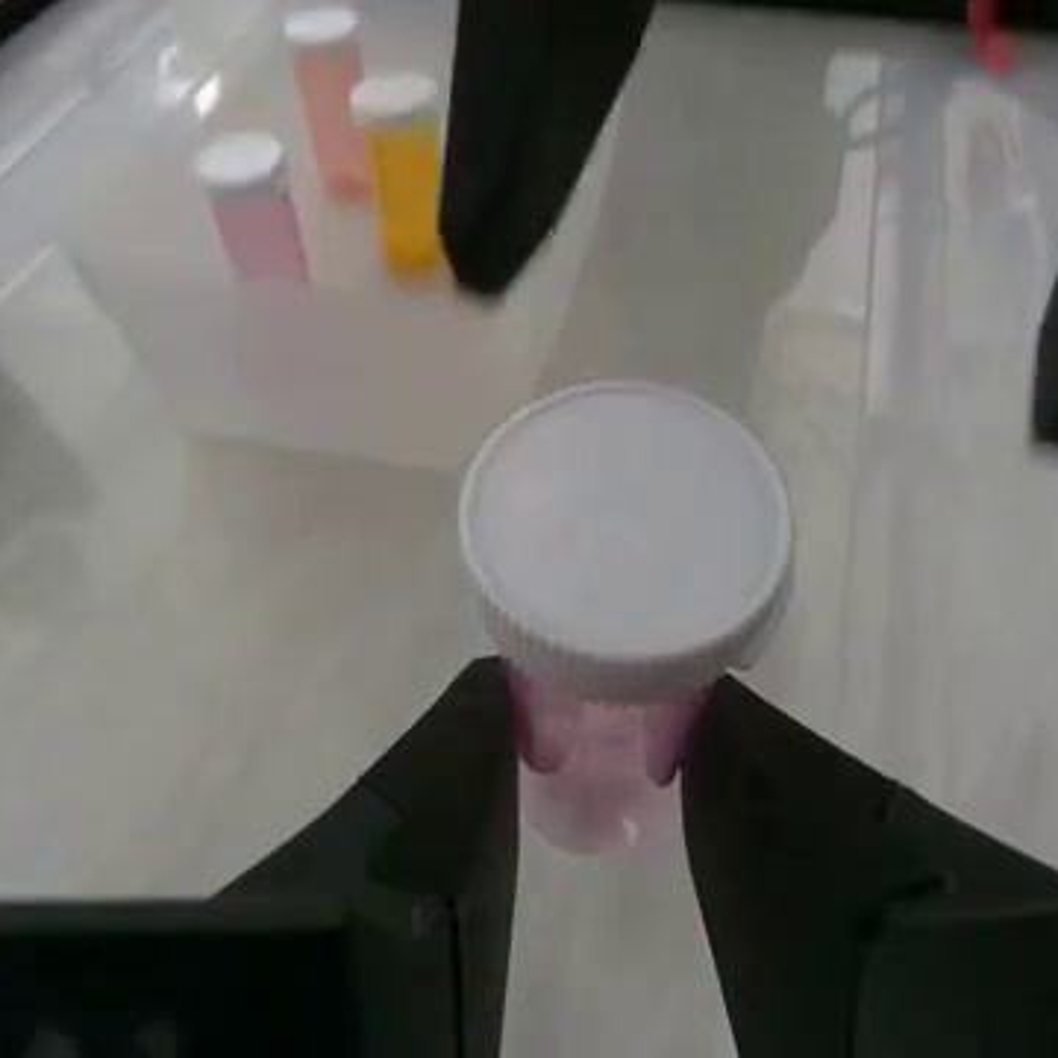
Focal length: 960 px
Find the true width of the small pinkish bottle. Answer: 2.4 centimeters
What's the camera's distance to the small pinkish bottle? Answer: 7.3 centimeters
